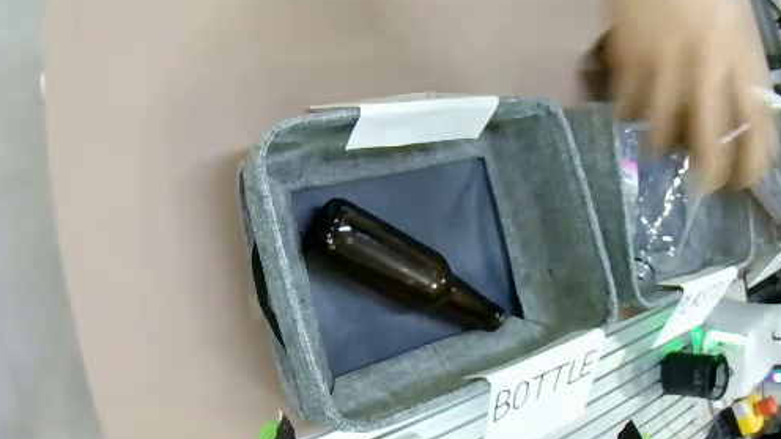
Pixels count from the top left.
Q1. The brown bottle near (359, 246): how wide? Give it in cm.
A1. 4.8

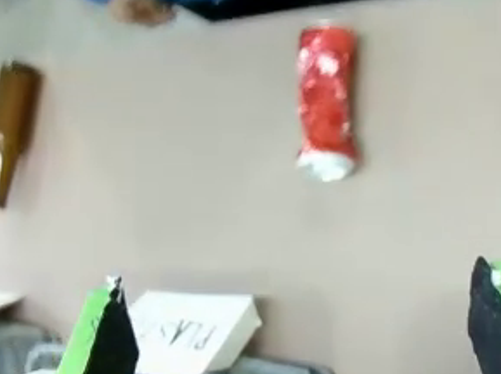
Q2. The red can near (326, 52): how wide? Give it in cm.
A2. 4.4

